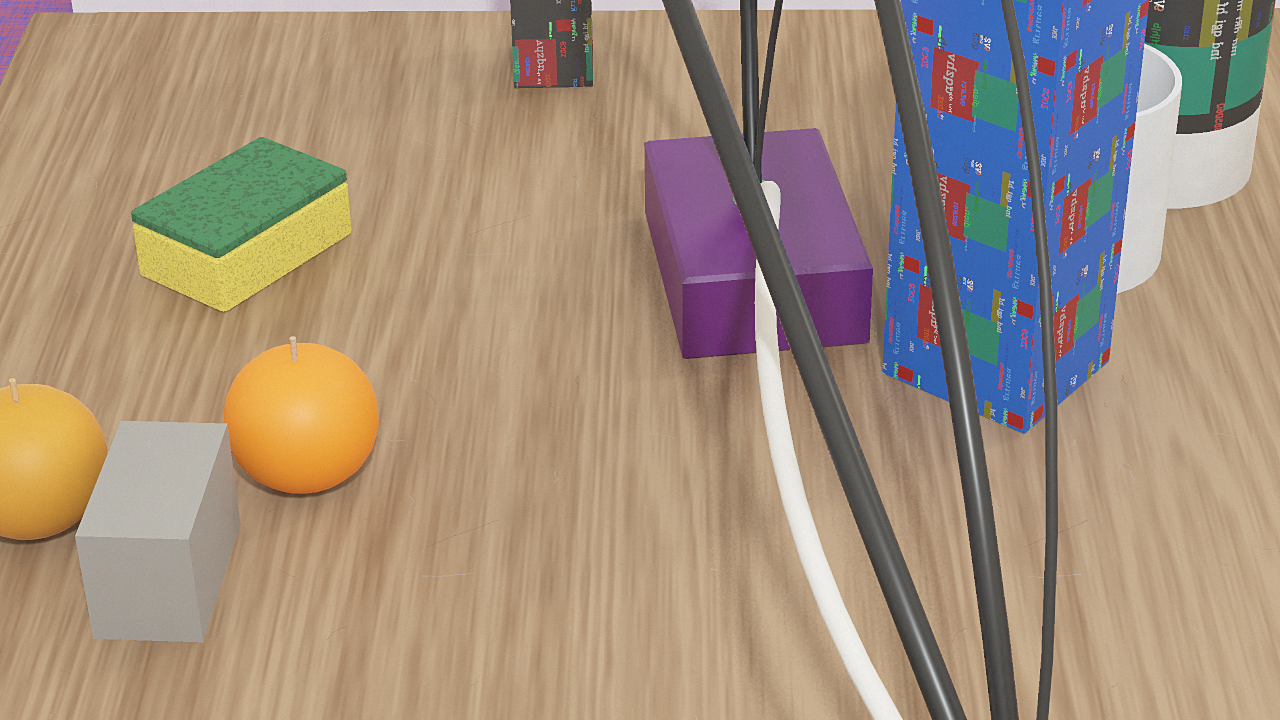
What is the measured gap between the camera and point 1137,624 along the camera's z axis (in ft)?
3.10

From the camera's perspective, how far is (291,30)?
1353 mm

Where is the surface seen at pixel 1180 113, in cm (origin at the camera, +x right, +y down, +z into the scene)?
(24.8, -11.3, 116.1)

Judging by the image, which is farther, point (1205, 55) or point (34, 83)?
point (34, 83)

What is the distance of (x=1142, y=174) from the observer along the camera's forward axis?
109.9cm

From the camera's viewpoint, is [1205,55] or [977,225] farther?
[1205,55]

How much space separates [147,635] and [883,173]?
0.45m

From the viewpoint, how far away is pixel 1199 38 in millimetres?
1140

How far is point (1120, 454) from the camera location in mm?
1031

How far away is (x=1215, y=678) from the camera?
919 mm

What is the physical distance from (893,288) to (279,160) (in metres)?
0.30

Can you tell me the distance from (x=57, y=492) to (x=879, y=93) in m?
0.51

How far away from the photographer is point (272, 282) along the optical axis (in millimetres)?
1144

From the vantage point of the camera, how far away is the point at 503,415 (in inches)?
41.71

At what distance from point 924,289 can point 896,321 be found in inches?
0.97

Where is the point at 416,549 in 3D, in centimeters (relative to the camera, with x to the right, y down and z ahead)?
(-8.7, 7.4, 98.6)

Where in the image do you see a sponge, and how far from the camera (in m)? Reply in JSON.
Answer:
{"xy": [241, 223], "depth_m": 1.122}

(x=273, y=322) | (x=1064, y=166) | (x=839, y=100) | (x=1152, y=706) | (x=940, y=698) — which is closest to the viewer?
(x=940, y=698)
